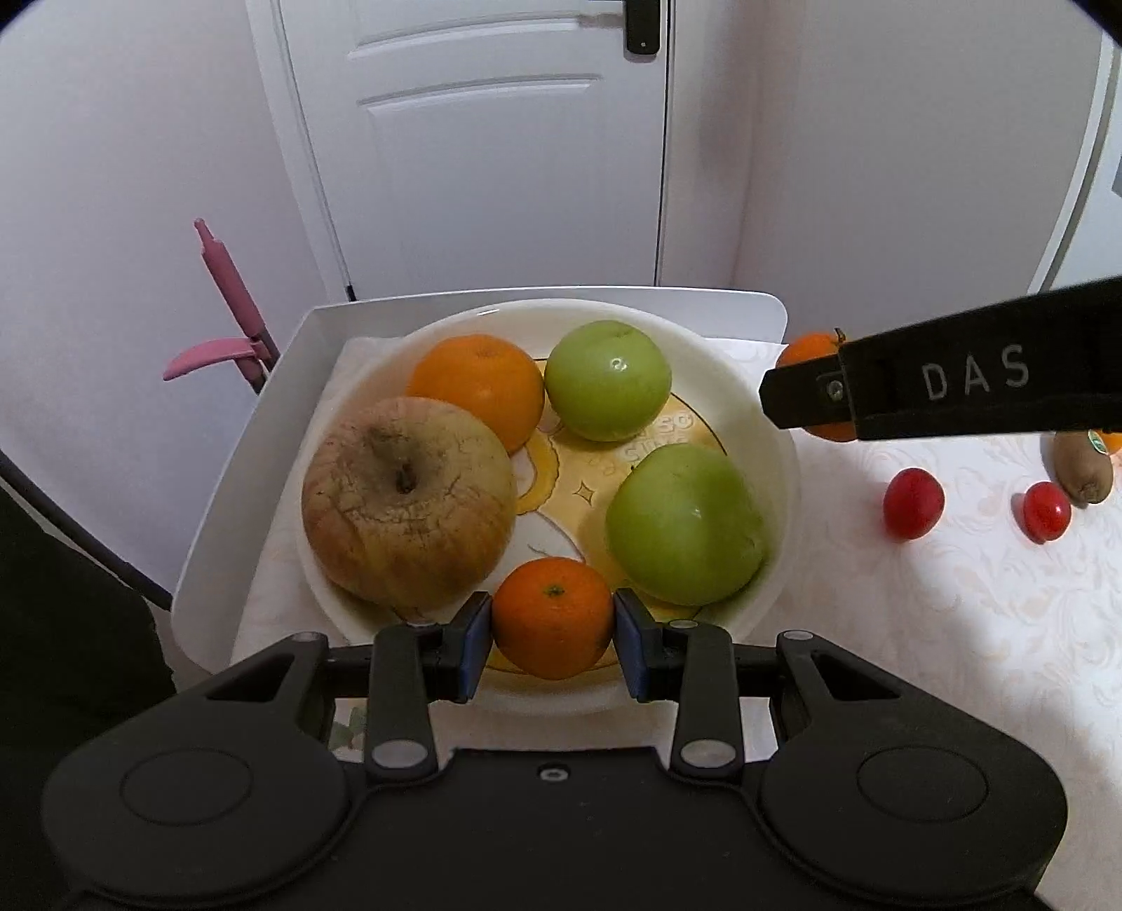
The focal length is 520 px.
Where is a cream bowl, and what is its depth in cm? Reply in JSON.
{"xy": [785, 449], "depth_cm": 19.6}
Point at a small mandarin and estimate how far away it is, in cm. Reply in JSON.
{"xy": [554, 616], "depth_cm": 13.1}
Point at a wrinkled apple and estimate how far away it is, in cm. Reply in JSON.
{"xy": [411, 500], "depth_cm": 15.0}
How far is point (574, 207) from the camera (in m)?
1.042
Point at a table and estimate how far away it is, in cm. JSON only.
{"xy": [946, 616], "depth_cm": 17.9}
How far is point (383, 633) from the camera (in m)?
0.097
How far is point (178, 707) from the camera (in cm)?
5.9
